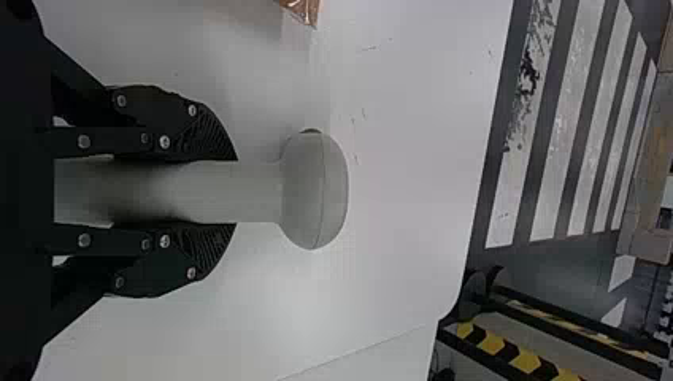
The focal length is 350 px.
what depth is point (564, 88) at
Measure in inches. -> 101.1 in
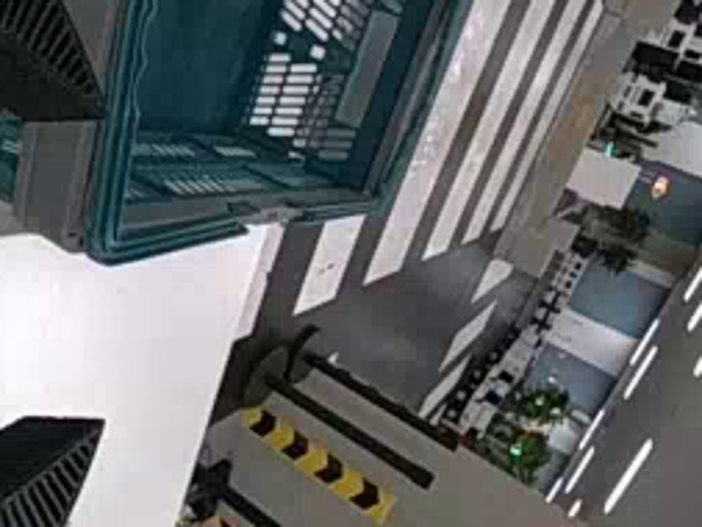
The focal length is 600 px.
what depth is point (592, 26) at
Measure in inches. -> 219.8 in
